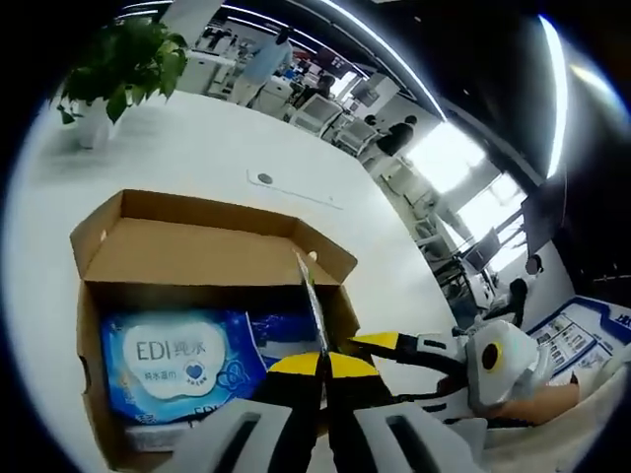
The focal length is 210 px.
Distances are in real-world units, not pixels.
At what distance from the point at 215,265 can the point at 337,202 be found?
48.3 centimetres

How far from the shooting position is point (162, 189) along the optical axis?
266 mm

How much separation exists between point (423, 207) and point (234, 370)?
16.086ft

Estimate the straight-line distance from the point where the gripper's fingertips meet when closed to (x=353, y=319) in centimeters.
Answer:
12.6

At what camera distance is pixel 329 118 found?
2.089 meters

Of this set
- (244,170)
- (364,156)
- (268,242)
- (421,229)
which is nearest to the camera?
(268,242)

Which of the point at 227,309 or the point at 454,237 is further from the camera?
the point at 454,237

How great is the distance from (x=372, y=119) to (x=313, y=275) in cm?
319.0

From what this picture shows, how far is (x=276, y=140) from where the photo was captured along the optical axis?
0.646 metres

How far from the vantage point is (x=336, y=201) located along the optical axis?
2.021 ft

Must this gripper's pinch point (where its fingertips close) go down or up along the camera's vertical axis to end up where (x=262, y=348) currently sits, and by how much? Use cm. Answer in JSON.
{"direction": "down", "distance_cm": 4.3}

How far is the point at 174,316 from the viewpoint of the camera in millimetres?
158

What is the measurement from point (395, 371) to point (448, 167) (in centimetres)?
503.8

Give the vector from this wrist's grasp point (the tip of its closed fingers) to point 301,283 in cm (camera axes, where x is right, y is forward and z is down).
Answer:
(-2.4, 10.1, -2.1)

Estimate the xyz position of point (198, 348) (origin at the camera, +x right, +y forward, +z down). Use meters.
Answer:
(-0.121, 0.158, 0.088)

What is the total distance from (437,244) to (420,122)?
166.03 inches

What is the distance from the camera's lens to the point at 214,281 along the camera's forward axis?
167 mm

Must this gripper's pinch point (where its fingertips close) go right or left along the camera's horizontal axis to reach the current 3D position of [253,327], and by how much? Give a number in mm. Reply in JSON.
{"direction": "left", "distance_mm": 72}

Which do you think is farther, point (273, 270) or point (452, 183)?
point (452, 183)

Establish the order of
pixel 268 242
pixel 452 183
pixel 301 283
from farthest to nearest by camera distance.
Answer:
pixel 452 183 → pixel 268 242 → pixel 301 283

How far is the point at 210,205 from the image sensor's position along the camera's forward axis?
260mm

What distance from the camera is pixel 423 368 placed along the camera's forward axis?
0.406 metres

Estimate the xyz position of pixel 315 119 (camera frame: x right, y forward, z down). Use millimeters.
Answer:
(-111, 2083, -1632)

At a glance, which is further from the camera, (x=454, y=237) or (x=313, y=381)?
(x=454, y=237)

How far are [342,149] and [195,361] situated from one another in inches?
134.01

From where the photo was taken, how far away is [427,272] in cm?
76.5

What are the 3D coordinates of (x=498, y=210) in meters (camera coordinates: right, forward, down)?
(3.560, 3.092, -0.955)
